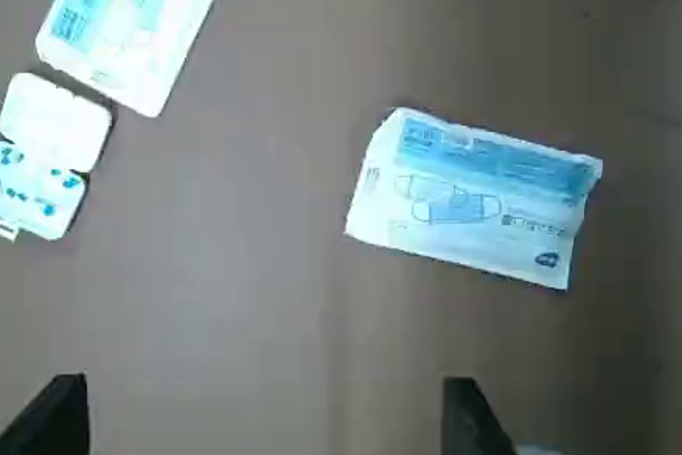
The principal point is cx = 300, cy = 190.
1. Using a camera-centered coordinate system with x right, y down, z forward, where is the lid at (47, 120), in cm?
(-26.5, -7.3, 62.8)
